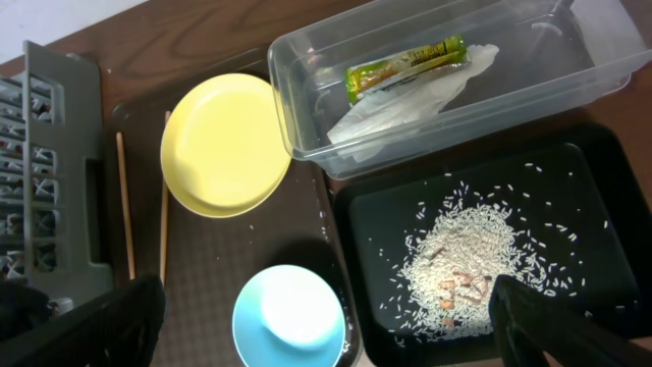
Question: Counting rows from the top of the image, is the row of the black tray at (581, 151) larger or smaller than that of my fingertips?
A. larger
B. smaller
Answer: B

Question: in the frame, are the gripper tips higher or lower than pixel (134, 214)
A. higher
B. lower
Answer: B

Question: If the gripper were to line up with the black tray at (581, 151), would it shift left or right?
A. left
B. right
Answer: B

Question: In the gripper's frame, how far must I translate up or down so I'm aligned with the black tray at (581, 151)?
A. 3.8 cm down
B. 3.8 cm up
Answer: A

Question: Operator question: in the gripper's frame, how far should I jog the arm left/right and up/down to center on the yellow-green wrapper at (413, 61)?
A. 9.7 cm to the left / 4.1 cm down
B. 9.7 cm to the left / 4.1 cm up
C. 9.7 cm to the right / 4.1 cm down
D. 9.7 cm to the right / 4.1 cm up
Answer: D

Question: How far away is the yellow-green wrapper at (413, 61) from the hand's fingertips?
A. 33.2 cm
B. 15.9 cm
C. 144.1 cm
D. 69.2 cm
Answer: A

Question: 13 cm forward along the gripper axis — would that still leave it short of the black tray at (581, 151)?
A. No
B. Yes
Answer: B

